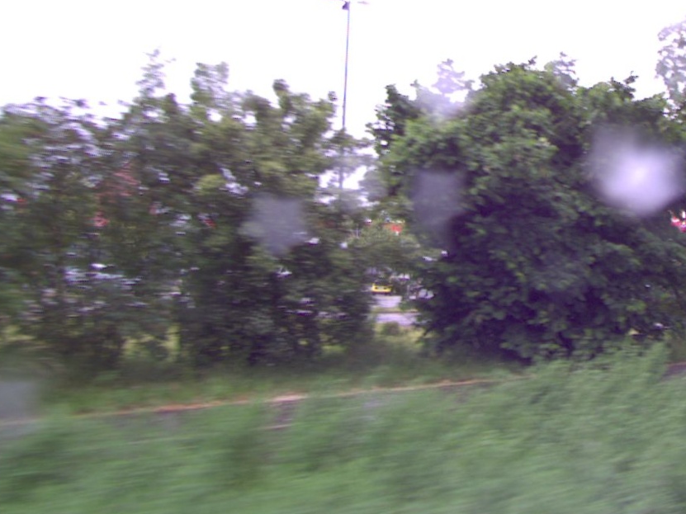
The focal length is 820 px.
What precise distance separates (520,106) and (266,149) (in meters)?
4.35

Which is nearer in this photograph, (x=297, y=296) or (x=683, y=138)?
(x=297, y=296)

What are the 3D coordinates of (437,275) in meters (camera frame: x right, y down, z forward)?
(1.58, 0.30, 13.58)

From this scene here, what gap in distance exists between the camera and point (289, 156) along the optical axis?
35.8 ft

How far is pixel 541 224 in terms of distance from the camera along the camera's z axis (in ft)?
42.2

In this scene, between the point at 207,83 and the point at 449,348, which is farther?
the point at 449,348

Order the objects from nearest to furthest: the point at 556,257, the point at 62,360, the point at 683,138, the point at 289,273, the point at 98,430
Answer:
the point at 98,430
the point at 62,360
the point at 289,273
the point at 556,257
the point at 683,138

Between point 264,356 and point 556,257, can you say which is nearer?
point 264,356

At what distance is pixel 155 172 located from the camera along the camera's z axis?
11.5 metres

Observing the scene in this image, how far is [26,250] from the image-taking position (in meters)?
10.2

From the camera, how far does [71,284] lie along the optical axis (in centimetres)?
1171

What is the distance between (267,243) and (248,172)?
122cm

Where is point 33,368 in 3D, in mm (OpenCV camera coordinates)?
(-3394, 1212, 10065)

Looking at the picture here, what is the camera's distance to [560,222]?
12.9m

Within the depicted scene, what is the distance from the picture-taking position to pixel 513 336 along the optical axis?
1251cm

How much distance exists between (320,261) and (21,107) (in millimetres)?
3846

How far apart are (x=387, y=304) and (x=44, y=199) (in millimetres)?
6414

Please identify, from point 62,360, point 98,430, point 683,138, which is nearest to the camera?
point 98,430

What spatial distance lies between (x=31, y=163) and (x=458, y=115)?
6.88 meters

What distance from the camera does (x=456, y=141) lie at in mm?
12094

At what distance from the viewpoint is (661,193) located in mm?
15967

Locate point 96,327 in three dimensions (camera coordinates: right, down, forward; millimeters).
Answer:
(-2827, 805, 10405)

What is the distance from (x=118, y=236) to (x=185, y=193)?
94 centimetres
